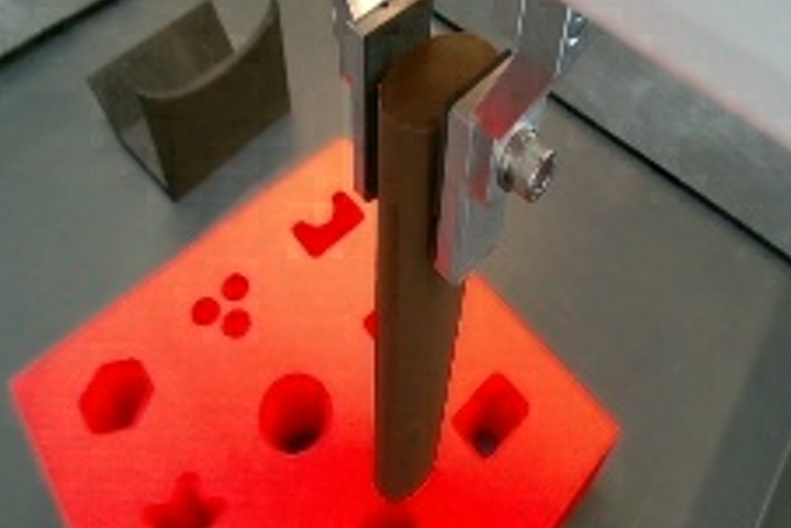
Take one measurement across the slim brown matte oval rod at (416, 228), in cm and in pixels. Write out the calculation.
Actual span: about 14.9 cm
Endpoints: (378, 485), (445, 36)
Span in pixels = sqrt((445 - 378)^2 + (485 - 36)^2) = 454 px
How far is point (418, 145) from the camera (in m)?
0.119
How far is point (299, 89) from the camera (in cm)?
48.5
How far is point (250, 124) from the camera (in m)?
0.445
